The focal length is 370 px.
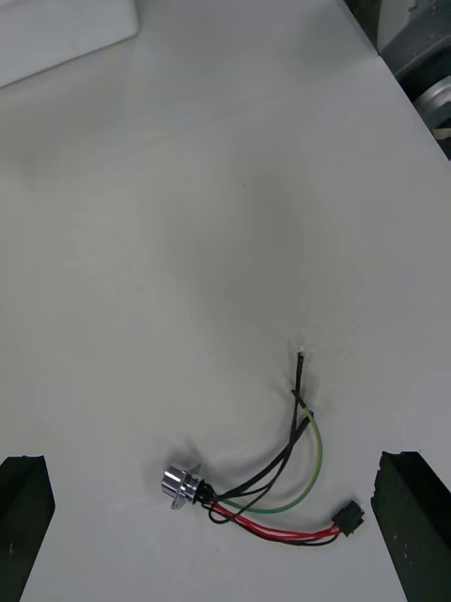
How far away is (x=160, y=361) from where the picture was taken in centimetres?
34.5

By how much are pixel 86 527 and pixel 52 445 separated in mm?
76

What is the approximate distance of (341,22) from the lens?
423 millimetres

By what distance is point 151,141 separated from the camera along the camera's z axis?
393 mm

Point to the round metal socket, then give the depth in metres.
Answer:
(183, 484), 0.316 metres

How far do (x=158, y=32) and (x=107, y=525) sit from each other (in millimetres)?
516

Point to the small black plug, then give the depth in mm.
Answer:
(350, 519), 310 mm

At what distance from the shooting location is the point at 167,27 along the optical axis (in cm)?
42.3

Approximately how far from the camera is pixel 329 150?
0.390 m

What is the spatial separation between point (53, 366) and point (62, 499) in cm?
11.6

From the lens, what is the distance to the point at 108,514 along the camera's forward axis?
0.317 metres

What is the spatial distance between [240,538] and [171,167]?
35.7 cm

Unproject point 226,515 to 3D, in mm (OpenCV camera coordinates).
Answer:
(4, 187, 315)

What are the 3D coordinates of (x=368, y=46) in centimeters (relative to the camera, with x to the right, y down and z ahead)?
(16.7, -28.9, 41.6)

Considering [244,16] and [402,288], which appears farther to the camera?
[244,16]

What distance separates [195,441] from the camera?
329 mm

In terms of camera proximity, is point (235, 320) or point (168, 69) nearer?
point (235, 320)

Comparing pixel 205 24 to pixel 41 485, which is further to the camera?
pixel 205 24

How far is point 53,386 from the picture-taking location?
34.0cm
